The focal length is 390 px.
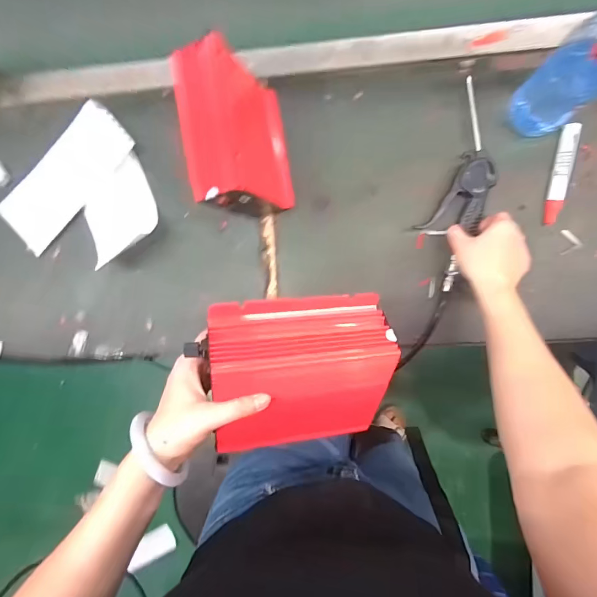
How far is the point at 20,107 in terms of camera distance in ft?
1.959

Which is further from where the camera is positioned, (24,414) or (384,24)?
(24,414)

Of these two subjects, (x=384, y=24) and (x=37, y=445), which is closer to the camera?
(x=384, y=24)

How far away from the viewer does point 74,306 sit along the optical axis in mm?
596

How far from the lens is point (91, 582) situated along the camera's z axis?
1.007 ft

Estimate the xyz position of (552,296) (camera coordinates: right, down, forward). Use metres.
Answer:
(0.347, -0.003, 0.523)

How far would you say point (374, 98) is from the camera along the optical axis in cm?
54.3

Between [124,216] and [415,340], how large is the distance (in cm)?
45.8

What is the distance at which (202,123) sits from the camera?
0.437 m

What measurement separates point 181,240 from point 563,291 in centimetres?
54.1

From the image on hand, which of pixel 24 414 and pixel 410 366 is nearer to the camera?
pixel 410 366

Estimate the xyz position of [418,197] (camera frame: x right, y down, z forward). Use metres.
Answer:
(0.169, -0.143, 0.546)

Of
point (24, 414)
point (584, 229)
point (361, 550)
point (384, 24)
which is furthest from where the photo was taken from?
point (24, 414)

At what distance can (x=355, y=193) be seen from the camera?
55.8cm

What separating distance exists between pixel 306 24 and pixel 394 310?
2.875 ft

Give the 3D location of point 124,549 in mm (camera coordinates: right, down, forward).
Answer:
(-148, 215, 331)

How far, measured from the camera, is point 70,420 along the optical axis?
1352mm

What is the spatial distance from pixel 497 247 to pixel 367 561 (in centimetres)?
34.7

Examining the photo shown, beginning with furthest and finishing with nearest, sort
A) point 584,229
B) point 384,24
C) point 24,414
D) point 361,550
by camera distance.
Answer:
point 24,414
point 384,24
point 584,229
point 361,550

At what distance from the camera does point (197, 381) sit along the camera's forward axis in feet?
1.164

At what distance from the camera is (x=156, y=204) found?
0.577m

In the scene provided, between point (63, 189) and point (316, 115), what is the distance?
38.5 centimetres

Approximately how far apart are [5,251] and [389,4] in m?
1.067
